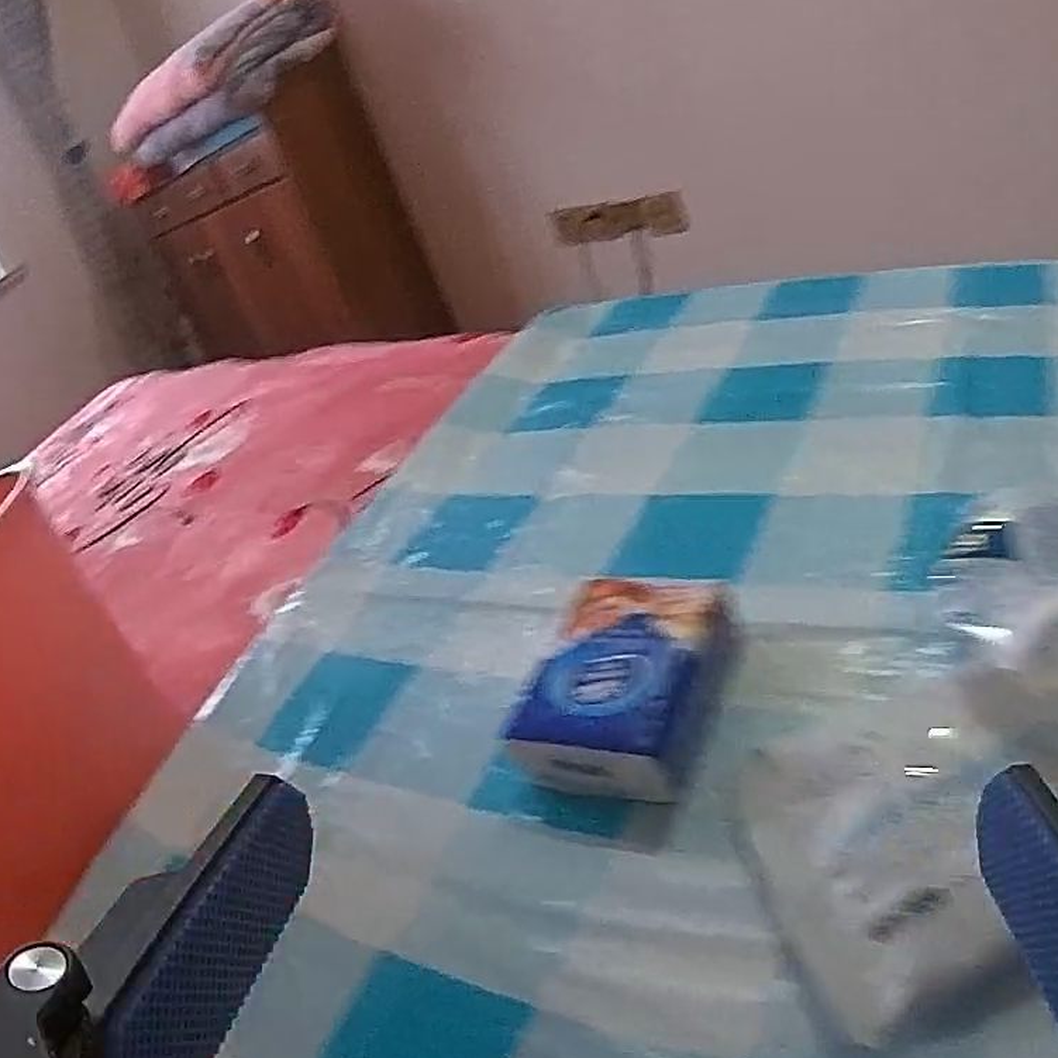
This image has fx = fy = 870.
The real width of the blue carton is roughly 5.4 cm.
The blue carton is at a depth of 25.3 cm.
